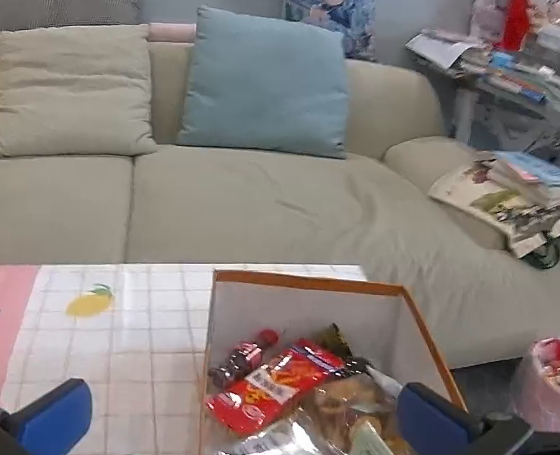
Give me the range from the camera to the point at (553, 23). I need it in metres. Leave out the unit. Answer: 1.433
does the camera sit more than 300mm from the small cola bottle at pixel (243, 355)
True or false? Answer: True
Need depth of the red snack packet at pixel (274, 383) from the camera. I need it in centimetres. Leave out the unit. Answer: 44.3
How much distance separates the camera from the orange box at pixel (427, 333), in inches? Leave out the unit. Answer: 17.2
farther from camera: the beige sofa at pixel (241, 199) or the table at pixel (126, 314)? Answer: beige sofa
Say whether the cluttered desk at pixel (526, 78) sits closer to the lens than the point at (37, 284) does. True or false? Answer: False
